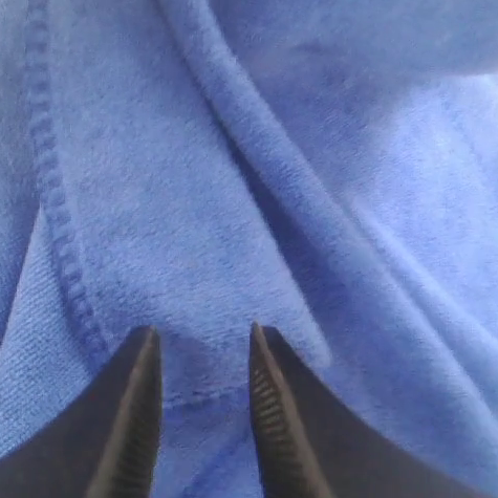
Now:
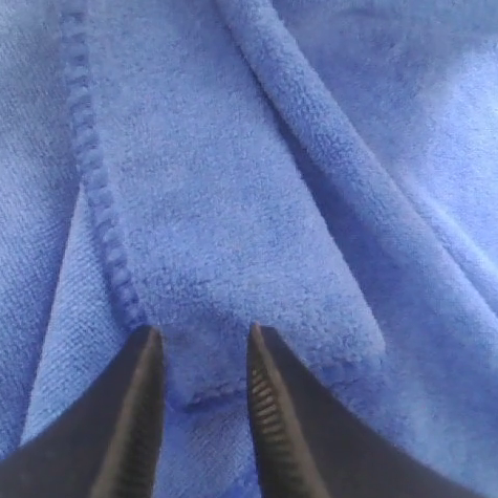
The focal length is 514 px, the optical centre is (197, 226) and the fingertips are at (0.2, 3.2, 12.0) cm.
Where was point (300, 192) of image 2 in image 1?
[251, 213]
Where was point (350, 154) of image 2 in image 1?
[298, 180]
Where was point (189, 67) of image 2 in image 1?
[147, 96]
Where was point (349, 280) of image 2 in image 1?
[296, 296]
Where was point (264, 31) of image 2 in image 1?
[218, 66]
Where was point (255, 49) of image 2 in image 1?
[209, 82]
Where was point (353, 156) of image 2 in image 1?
[301, 182]
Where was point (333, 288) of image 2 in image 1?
[281, 304]
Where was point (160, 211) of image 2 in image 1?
[116, 228]
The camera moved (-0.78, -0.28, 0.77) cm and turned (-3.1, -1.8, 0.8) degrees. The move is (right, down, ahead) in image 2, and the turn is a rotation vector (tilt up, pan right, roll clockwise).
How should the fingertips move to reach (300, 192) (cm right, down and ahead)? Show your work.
Match in image 1: (251, 213)
Lens distortion: small
Without the rotation = (251, 213) rotated by (3.1, 1.8, -0.8) degrees = (267, 184)
Parallax in x = 267 - 300 = -33 px
Pixels from centre = 267 - 197 = 70 px
Depth = (focal length × move right - pixels from centre × move ahead) / parallax = (514 × (-0.78) - 70 × 0.77) / (-33) = (-400.92 - 53.9) / (-33) = -454.82 / (-33) = 13.8 cm
Right of the camera = (x - centre x) × depth / focal length = (300 - 197) × 13.8 / 514 = 2.8 cm
Down from the camera = (y - centre y) × depth / focal length = (192 - 226) × 13.8 / 514 = -0.9 cm
Offset = (right, down, depth) - fingertips = (2.8, -0.9, 13.8) - (0.2, 3.2, 12.0) = (2.6, -4.1, 1.8) cm
Would closing now pinch that exact spot? no
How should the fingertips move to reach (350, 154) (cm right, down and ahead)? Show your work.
Match in image 1: (298, 180)
Lens distortion: small
Without the rotation = (298, 180) rotated by (3.1, 1.8, -0.8) degrees = (315, 150)
Parallax in x = 315 - 350 = -35 px
Pixels from centre = 315 - 197 = 118 px
Depth = (focal length × move right - pixels from centre × move ahead) / parallax = (514 × (-0.78) - 118 × 0.77) / (-35) = (-400.92 - 90.86) / (-35) = -491.78 / (-35) = 14.1 cm
Right of the camera = (x - centre x) × depth / focal length = (350 - 197) × 14.1 / 514 = 4.2 cm
Down from the camera = (y - centre y) × depth / focal length = (154 - 226) × 14.1 / 514 = -2.0 cm
Offset = (right, down, depth) - fingertips = (4.2, -2.0, 14.1) - (0.2, 3.2, 12.0) = (4.0, -5.2, 2.1) cm
Would closing now pinch that exact spot? no
